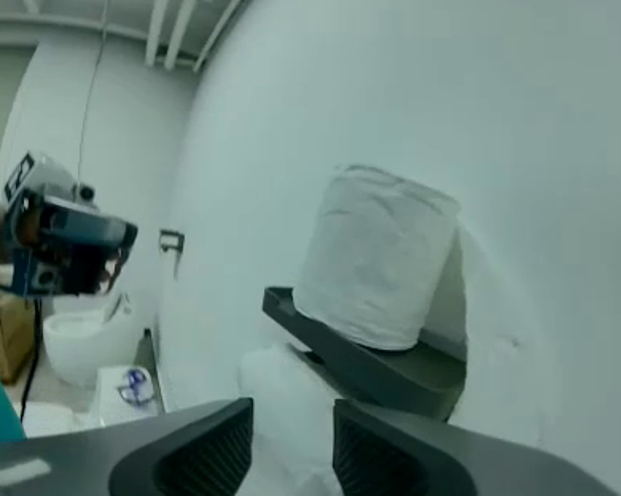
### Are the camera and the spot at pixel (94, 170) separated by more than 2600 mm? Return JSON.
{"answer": false}

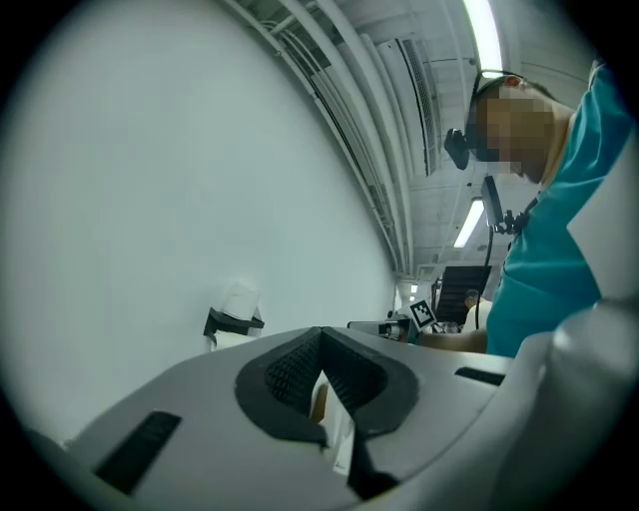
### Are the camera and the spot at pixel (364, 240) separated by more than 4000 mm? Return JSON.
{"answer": false}

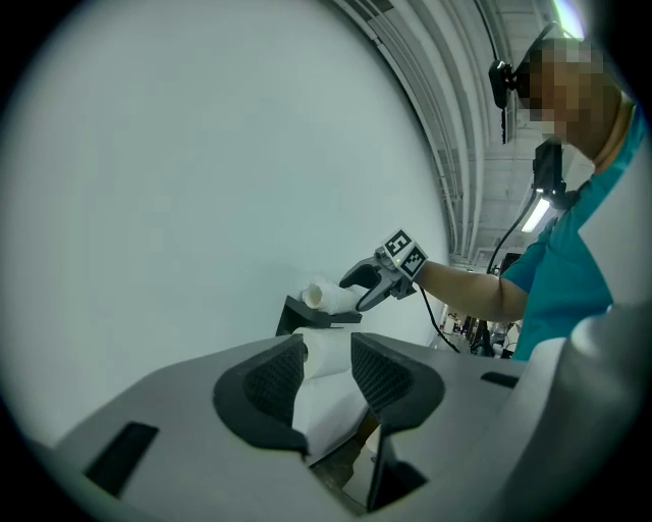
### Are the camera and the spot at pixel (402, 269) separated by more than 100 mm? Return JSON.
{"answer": true}

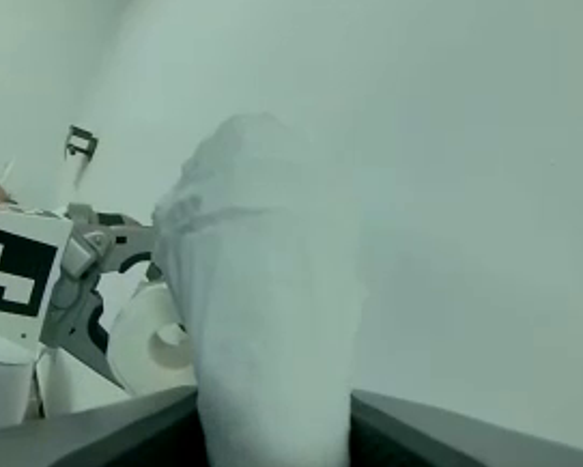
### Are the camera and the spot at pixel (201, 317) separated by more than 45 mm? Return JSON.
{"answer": true}

